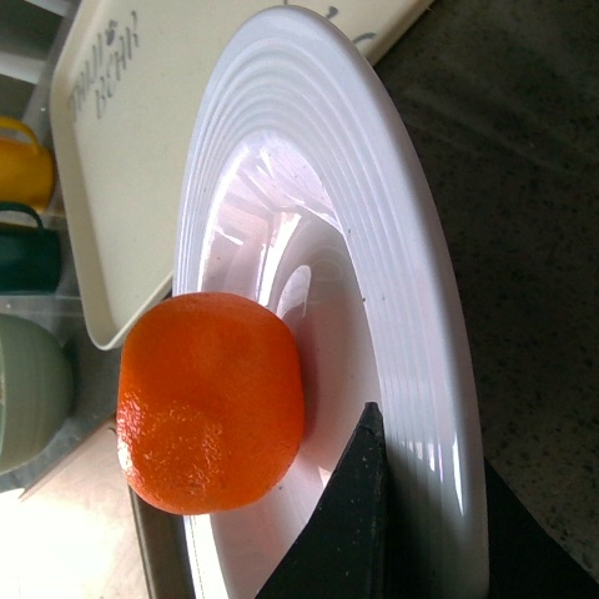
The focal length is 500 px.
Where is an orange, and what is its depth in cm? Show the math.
Pixel: (210, 393)
Endpoints: (209, 292), (209, 512)
Size in the image = 512 - 292 = 220 px
Actual size ≈ 6.5 cm
Depth = focal length · actual size / size in the image = 500 · 6.5 / 220 = 14.8 cm
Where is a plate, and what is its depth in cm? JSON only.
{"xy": [307, 217], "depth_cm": 15.0}
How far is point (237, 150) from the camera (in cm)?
15.1
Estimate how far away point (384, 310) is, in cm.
7.5
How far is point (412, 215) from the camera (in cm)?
6.4
